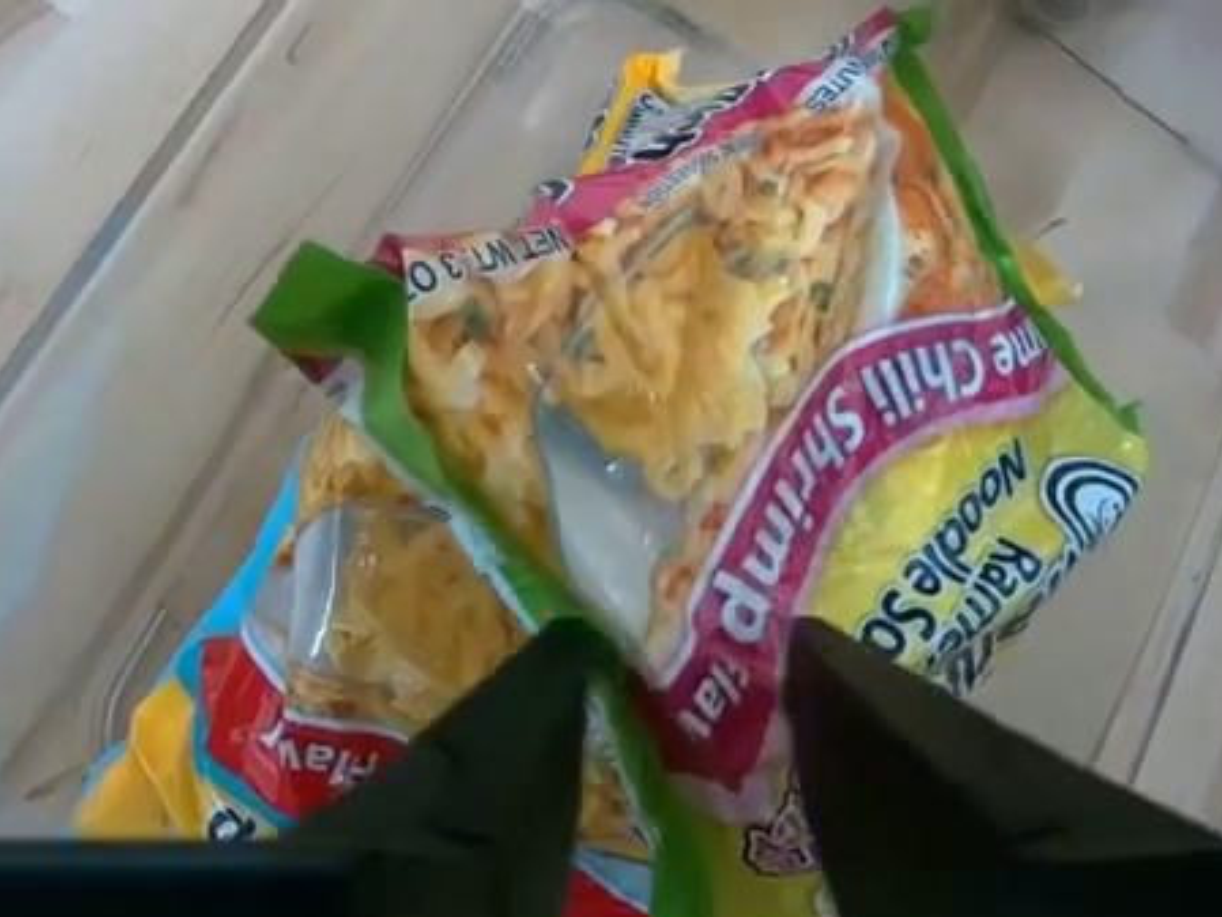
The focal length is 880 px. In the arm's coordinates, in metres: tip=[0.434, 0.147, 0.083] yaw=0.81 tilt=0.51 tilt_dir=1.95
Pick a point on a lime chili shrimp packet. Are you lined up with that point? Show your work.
Lime chili shrimp packet: at (826, 409)
Going straight down, the gripper lands at: (693, 651)
Offset right in the image ≈ 0.018 m
Offset up in the image ≈ 0.031 m
Image right, in the arm's axes = (cos(yaw), sin(yaw)) = (cos(0.81), sin(0.81)) = (0.689, 0.724)
Image up, in the arm's axes = (-sin(yaw), cos(yaw)) = (-0.724, 0.689)
Move = offset right × image right + offset up × image up = 0.018 × (0.689, 0.724) + 0.031 × (-0.724, 0.689) = (-0.010, 0.034) m
Goal = tip + move = (0.434, 0.147) + (-0.010, 0.034) = (0.424, 0.181) m
Distance to move = √((-0.010)² + 0.034²) = 0.035 m
Lined up (within 0.02 m)? 0.035 ≥ 0.02, so no
